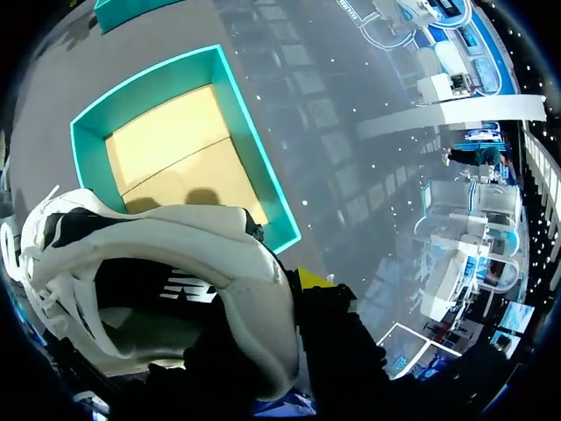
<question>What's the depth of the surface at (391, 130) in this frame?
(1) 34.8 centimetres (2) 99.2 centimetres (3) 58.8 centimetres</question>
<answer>(3) 58.8 centimetres</answer>
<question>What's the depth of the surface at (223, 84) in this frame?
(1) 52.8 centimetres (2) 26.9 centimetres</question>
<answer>(2) 26.9 centimetres</answer>
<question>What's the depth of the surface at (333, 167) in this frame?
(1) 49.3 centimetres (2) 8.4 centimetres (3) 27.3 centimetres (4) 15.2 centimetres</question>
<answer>(1) 49.3 centimetres</answer>
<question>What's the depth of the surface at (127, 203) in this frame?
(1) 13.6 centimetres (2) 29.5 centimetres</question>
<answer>(2) 29.5 centimetres</answer>
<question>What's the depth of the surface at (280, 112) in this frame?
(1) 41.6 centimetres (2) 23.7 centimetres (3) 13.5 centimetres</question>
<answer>(1) 41.6 centimetres</answer>
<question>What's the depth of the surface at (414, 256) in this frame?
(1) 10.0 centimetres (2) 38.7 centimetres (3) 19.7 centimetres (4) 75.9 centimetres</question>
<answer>(4) 75.9 centimetres</answer>
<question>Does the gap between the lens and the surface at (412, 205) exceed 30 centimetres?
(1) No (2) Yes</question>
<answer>(2) Yes</answer>
